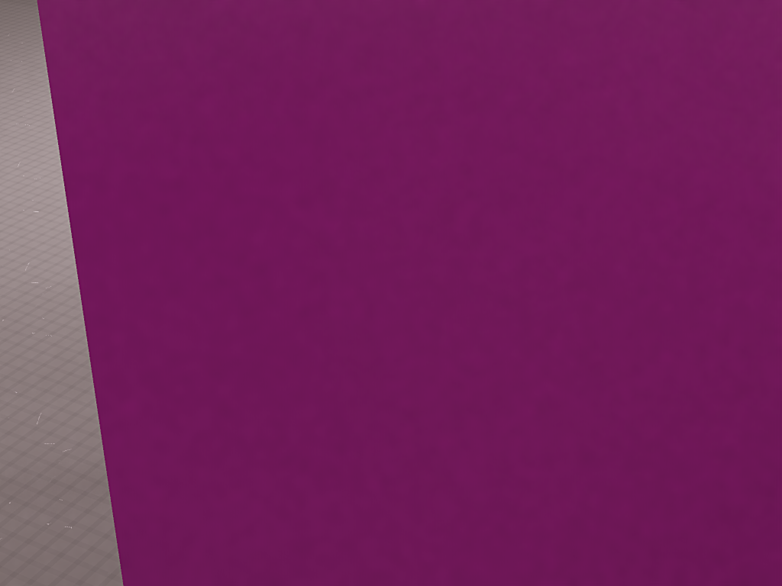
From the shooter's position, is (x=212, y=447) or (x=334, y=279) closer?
(x=334, y=279)

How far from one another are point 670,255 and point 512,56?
0.184 ft

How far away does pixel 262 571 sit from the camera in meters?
0.343

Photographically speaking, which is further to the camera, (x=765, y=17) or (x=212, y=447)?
(x=212, y=447)

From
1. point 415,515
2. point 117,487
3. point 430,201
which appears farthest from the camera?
point 117,487

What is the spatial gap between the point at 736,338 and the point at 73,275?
3.151 feet

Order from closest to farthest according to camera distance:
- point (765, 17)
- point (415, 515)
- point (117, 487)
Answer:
point (765, 17) → point (415, 515) → point (117, 487)

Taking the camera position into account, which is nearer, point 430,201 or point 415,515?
point 430,201

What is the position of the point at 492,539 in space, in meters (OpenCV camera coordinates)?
(0.027, 0.066, 0.309)

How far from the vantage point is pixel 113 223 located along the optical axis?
29.8 centimetres

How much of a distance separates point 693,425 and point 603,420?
21mm

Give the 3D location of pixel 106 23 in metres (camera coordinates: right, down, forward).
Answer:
(-0.066, -0.063, 0.271)

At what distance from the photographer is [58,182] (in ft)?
4.365

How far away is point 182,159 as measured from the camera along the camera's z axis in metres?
0.282

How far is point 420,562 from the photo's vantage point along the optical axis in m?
0.321

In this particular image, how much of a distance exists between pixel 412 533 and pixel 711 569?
79 millimetres

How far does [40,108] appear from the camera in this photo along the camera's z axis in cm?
153.9

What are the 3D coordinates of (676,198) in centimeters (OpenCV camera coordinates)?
(6.1, -2.0, 24.9)

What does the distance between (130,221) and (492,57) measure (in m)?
0.106

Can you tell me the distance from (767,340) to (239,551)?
16.6 cm

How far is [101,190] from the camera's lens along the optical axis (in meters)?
0.294

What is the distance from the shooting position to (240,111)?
271mm

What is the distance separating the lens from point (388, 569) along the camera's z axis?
1.071 ft
